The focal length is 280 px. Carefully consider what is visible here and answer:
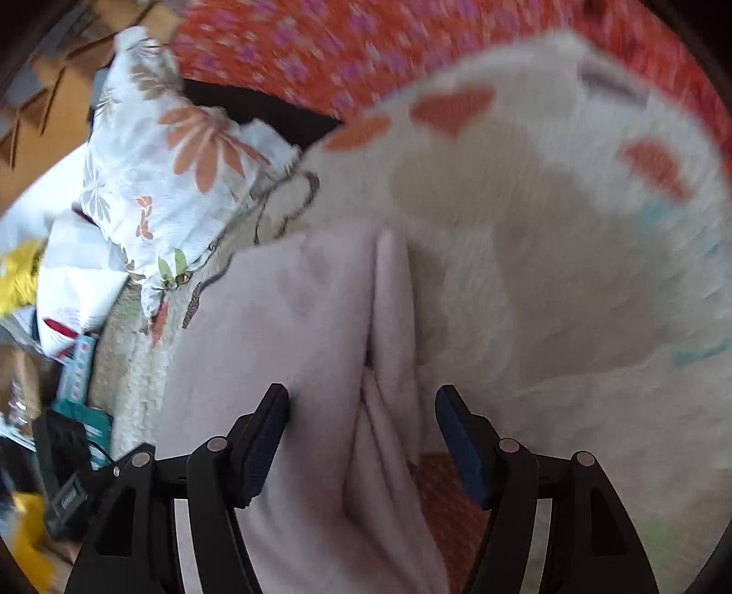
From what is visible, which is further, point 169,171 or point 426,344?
point 169,171

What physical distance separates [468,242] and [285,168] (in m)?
0.253

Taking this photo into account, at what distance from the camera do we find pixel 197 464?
6.3 centimetres

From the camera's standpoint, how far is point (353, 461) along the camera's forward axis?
0.102 m

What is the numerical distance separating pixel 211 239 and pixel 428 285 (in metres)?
0.342

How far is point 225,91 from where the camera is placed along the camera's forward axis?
26.6 cm

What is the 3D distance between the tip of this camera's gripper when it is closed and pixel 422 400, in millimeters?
31

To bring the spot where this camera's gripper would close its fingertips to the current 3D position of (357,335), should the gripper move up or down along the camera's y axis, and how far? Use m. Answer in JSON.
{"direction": "up", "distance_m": 0.027}

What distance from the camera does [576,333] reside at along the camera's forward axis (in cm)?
10.4

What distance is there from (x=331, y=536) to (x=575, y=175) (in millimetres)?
226

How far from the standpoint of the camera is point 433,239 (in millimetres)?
166

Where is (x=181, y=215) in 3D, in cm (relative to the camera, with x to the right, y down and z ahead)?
(-25.5, -14.1, 32.4)

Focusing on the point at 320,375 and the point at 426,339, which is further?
the point at 426,339

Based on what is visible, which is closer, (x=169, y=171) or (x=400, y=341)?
(x=400, y=341)

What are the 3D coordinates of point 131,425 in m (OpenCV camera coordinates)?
(-0.446, 0.213, 0.380)

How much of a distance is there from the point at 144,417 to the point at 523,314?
53.1 centimetres

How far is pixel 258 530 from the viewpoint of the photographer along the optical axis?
0.091m

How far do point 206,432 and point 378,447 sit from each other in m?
0.105

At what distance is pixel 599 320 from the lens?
0.322 ft

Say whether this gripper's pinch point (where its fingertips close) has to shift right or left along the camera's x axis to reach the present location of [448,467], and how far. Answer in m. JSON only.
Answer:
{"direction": "right", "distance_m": 0.040}

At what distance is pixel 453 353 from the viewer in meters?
0.137

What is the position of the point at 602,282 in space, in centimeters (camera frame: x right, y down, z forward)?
(11.9, -1.7, 10.1)

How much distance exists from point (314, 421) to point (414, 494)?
0.170 feet

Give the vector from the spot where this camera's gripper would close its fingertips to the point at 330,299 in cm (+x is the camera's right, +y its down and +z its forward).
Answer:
(-1.7, -4.5, 1.7)

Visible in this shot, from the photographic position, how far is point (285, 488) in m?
0.097

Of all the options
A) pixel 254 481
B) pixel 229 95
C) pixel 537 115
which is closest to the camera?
pixel 254 481

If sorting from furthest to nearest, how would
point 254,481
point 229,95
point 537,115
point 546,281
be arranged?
point 229,95, point 537,115, point 546,281, point 254,481
